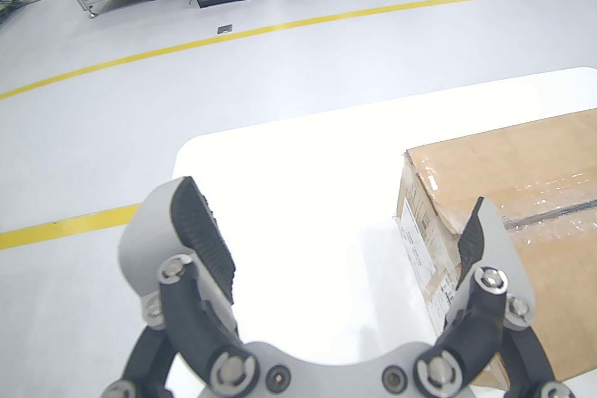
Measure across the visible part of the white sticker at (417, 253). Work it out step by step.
Physical span ≈ 10.2 cm
Edge pixels: (402, 210), (428, 281)
Span in the image = √((428 − 402)² + (281 − 210)²) = 76 px
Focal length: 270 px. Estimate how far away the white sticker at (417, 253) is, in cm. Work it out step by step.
Distance = focal length × physical span / span in the image = 270 × 10.2 / 76 = 36.2 cm
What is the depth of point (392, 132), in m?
0.56
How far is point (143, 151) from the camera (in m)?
1.46
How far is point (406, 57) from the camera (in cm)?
176.5
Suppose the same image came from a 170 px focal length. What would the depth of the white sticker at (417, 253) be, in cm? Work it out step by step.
Distance = focal length × physical span / span in the image = 170 × 10.2 / 76 = 22.8 cm
